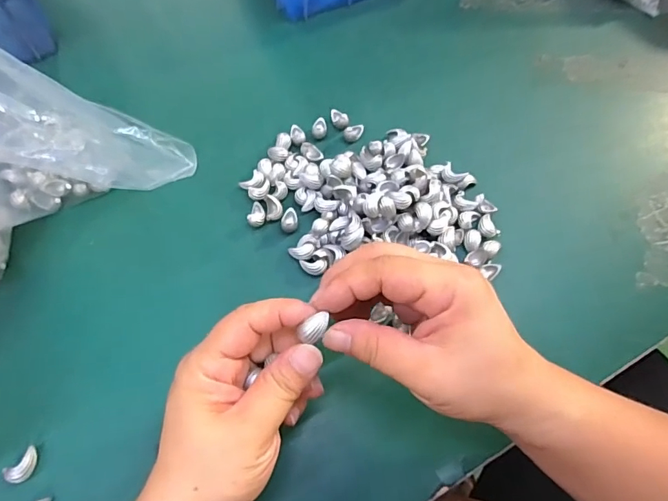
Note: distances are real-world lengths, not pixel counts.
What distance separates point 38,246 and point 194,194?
12.0 centimetres

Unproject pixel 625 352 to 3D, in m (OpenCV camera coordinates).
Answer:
(0.208, 0.073, 0.321)

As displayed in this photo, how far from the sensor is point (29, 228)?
340 mm

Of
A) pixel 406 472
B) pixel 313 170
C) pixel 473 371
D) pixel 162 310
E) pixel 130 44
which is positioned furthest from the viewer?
pixel 130 44

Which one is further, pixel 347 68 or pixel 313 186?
pixel 347 68

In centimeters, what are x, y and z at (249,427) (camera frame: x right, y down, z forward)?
(-3.8, 8.1, 20.5)

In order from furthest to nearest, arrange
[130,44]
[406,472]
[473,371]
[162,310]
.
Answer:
[130,44] > [162,310] > [406,472] > [473,371]

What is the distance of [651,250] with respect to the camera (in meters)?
0.353

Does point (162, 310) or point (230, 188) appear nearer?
point (162, 310)

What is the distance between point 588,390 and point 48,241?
14.70 inches

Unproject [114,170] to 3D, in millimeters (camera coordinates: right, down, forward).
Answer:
(-110, -40, 225)

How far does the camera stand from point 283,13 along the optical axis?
1.434 feet

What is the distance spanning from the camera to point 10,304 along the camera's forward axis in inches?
12.46

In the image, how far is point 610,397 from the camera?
240mm

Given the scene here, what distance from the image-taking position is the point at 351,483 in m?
0.274

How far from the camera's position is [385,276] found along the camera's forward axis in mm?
210

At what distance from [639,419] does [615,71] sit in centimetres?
33.9

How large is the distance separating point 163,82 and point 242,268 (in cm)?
20.0

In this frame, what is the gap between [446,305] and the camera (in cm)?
20.6

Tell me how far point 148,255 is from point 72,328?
7.1cm

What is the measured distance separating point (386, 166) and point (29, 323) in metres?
0.284

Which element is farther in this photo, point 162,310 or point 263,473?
point 162,310

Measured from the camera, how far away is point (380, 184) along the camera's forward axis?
13.36 inches
